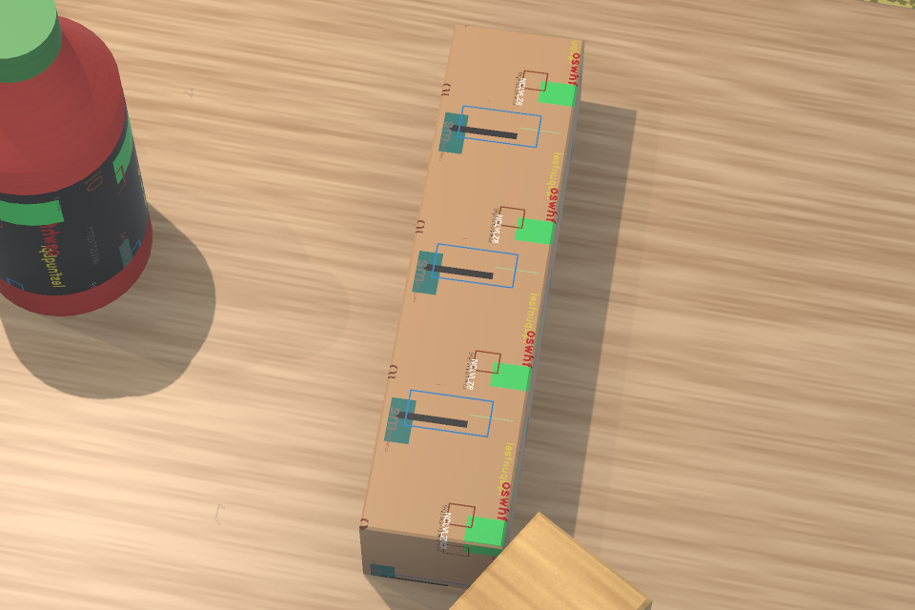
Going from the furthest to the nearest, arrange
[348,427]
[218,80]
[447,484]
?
[218,80] → [348,427] → [447,484]

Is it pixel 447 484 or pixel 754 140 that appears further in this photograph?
pixel 754 140

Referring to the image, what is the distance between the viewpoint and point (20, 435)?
0.859m

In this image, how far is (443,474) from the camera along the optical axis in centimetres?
81.0

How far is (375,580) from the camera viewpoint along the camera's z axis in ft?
2.738

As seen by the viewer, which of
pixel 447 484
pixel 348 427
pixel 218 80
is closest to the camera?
pixel 447 484

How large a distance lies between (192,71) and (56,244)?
0.114 m

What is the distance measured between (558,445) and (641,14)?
17.2 cm

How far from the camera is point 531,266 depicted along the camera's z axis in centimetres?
84.4

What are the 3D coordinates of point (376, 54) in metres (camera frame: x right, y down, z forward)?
(-0.028, -0.088, 0.927)

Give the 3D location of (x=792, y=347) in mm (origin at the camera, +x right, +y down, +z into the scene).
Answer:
(111, 14, 873)

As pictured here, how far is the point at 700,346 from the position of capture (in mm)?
873

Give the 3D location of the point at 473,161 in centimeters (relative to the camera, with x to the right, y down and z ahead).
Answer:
(0.5, -4.7, 86.2)

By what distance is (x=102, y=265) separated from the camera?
859mm

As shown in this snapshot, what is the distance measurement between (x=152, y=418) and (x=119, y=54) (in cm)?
14.4

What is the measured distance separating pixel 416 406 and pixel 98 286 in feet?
0.400

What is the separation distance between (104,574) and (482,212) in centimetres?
16.8

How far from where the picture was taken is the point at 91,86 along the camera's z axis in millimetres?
797

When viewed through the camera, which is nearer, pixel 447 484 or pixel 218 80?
pixel 447 484

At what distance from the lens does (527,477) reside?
851mm

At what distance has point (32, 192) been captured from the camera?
0.806 metres

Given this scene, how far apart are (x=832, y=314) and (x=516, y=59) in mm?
136
